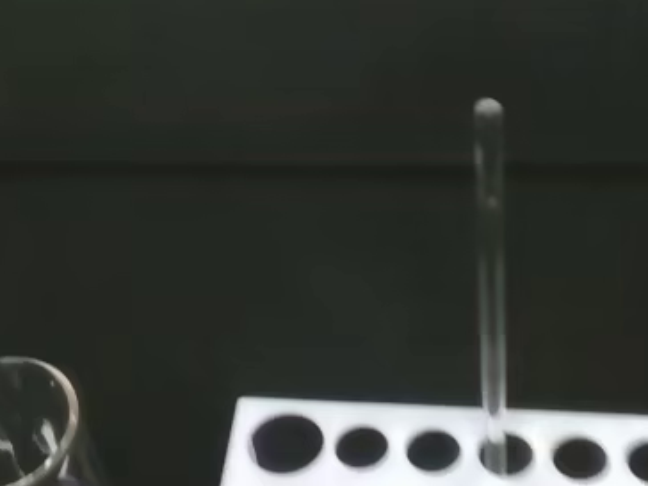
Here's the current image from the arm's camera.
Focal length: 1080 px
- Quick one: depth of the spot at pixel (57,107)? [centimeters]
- 74.0 cm.
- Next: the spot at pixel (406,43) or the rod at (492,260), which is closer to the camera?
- The rod at (492,260).
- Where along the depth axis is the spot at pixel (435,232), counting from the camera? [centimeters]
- 63.5 cm.
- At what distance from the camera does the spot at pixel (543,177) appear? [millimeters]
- 661 mm.
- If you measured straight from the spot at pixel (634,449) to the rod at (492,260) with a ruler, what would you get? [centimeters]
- 12.2 cm.
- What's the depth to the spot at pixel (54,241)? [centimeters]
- 65.0 cm.
